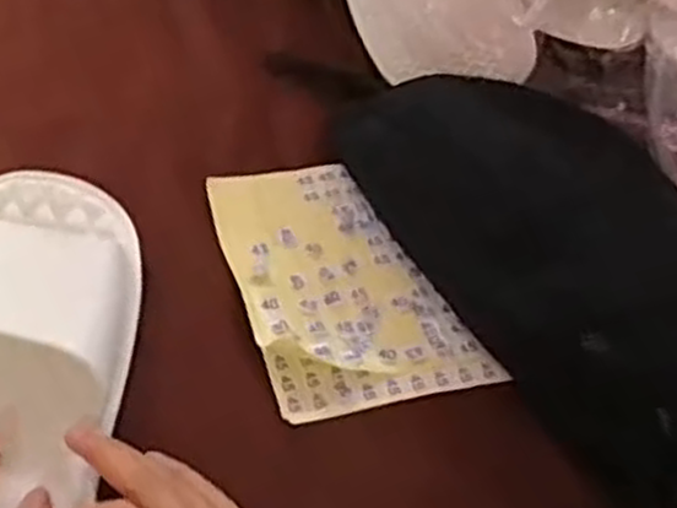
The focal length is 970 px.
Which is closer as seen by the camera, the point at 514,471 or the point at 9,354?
the point at 9,354

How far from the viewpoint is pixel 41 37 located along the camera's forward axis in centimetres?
67.4

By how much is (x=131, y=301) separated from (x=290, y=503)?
0.140 meters

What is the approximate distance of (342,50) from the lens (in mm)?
667

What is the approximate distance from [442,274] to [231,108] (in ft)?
0.625

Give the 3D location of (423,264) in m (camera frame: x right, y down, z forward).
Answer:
(0.049, 0.006, 0.568)

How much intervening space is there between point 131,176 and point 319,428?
0.199 metres

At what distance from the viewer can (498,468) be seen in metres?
0.511

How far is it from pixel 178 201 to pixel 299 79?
129 mm

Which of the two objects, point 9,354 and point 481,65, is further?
point 481,65

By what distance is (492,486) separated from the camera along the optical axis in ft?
1.651

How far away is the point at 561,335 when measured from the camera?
0.518m

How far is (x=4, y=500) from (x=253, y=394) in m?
0.135

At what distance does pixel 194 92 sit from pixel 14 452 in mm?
284

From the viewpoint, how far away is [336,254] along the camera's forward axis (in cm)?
58.3

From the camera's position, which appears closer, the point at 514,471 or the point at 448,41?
the point at 514,471

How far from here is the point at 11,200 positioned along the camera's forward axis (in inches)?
21.85

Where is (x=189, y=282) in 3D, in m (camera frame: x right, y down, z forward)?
(-0.085, 0.016, 0.549)

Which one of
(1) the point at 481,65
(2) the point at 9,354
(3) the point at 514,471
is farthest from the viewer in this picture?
(1) the point at 481,65

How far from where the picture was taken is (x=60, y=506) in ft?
1.525

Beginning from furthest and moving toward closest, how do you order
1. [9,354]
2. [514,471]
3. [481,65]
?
[481,65], [514,471], [9,354]

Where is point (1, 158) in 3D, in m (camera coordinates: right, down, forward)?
(-0.211, -0.060, 0.596)

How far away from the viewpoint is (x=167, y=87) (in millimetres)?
650
